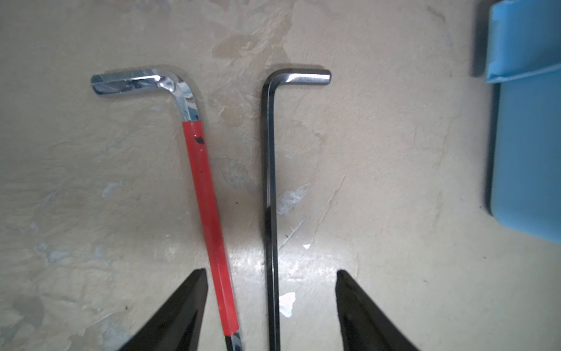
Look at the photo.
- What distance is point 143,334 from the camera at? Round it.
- 6 centimetres
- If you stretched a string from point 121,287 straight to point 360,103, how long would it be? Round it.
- 19 centimetres
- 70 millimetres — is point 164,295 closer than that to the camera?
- nope
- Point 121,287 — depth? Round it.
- 12 centimetres
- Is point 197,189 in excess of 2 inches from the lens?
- yep
